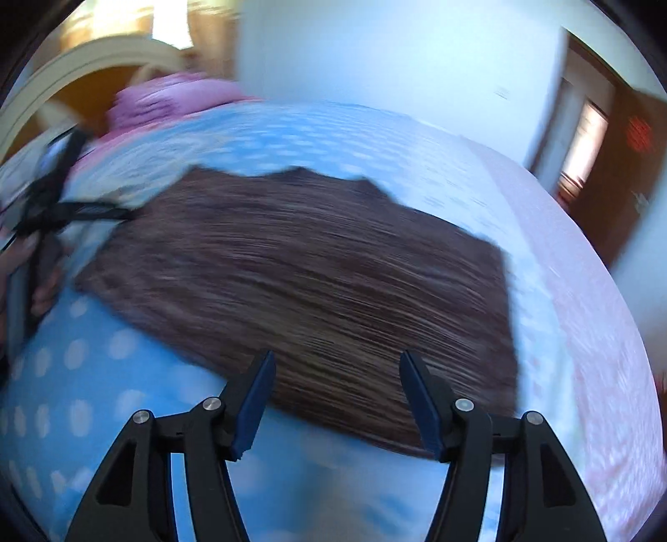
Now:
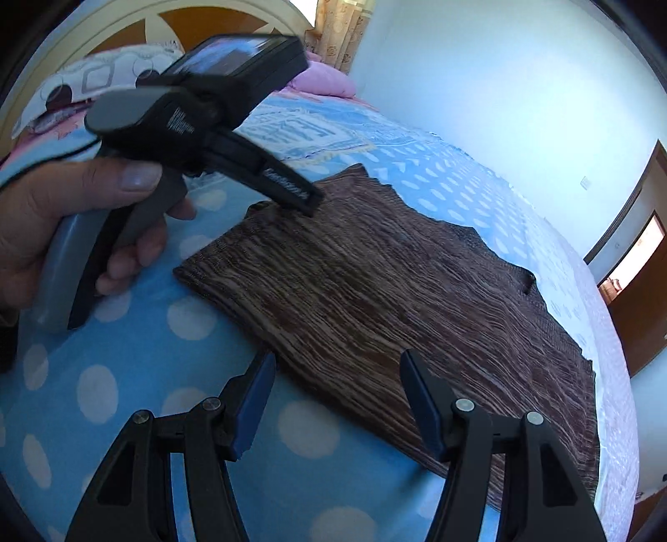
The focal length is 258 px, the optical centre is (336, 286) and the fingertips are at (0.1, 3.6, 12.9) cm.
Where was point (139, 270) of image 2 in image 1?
[56, 294]
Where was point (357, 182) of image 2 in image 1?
[191, 178]
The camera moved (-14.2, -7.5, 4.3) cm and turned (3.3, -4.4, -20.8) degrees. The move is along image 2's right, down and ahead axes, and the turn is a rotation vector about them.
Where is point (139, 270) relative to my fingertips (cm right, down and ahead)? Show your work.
In image 1: (56, 294)
Lens distortion: too large to triangulate
Depth ≈ 12.2 cm
Right of the camera ≈ -12.0 cm
Down from the camera ≈ -0.9 cm
Offset = (right, down, depth) − fingertips = (-12.0, -0.9, 12.2) − (0.1, 3.6, 12.9) = (-12.1, -4.5, -0.7) cm
Between the fingers? no
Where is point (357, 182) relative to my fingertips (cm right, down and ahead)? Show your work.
In image 1: (191, 178)
Lens distortion: too large to triangulate
Depth ≈ 27.3 cm
Right of the camera ≈ 2.4 cm
Down from the camera ≈ -11.7 cm
Offset = (right, down, depth) − fingertips = (2.4, -11.7, 27.3) − (0.1, 3.6, 12.9) = (2.3, -15.3, 14.4) cm
Between the fingers? no
